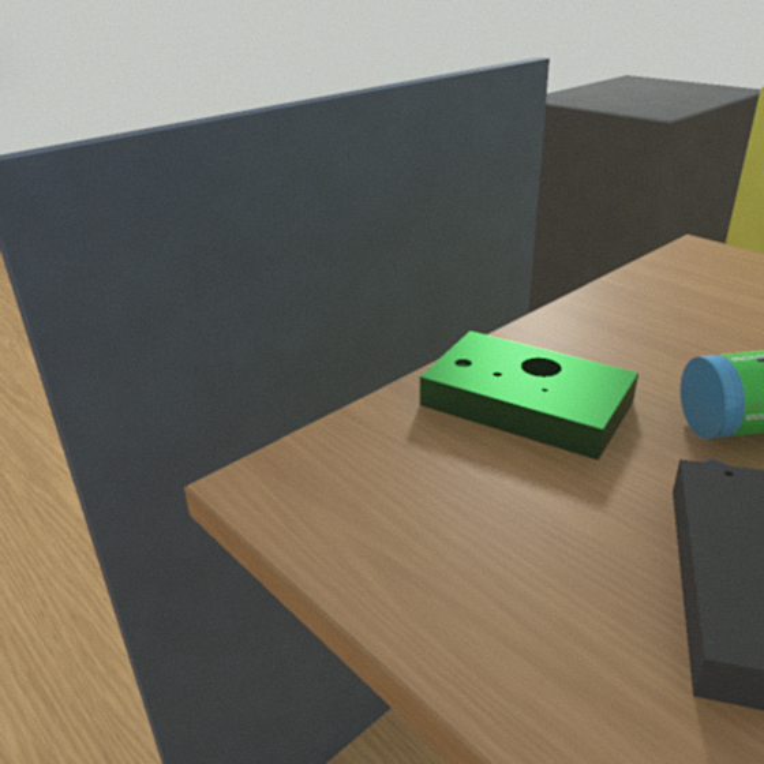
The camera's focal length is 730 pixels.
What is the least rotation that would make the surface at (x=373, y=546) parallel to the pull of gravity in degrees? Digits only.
90
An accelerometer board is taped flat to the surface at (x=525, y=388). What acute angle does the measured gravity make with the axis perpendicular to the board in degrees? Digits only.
0
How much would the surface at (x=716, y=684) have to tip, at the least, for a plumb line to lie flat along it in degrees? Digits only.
0
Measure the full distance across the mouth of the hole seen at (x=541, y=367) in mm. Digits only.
34
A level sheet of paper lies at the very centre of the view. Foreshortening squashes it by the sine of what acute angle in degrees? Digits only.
31
